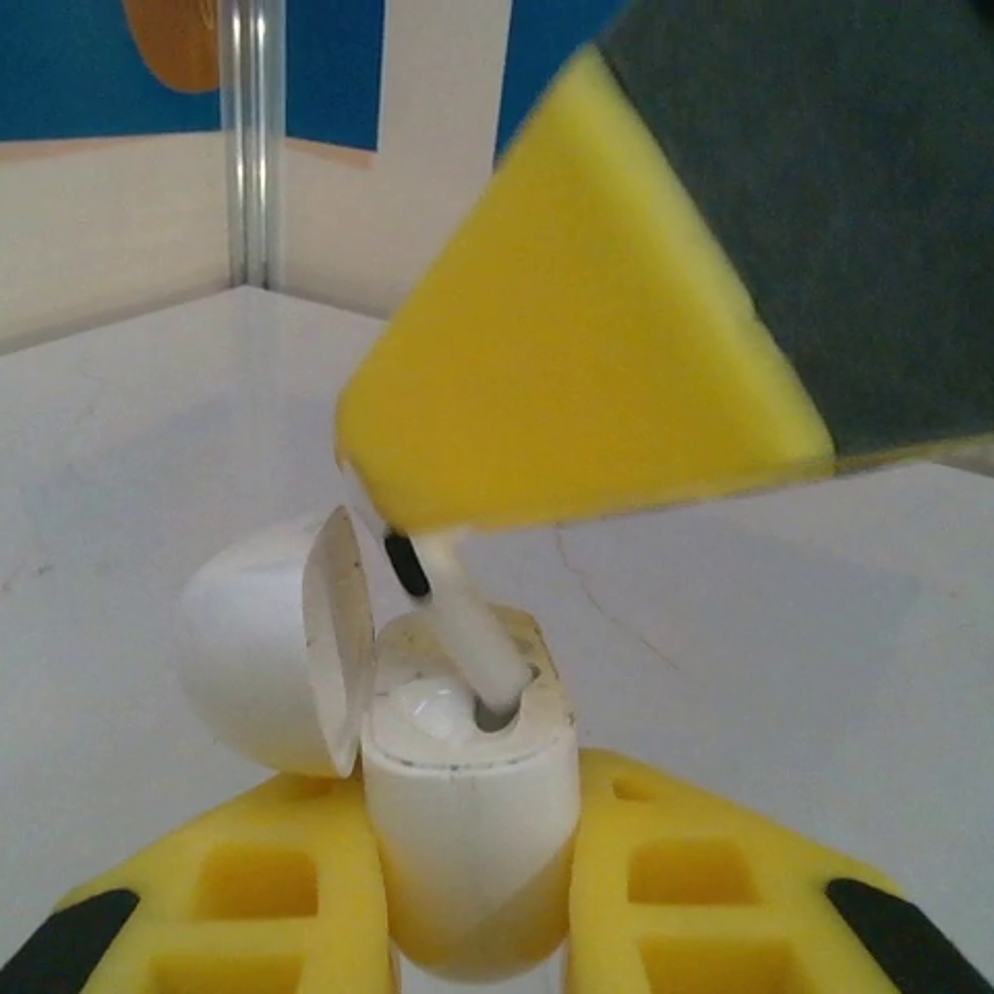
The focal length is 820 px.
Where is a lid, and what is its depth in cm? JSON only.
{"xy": [276, 671], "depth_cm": 6.8}
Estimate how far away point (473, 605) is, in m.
0.08
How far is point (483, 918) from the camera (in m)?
0.07
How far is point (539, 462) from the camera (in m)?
0.06
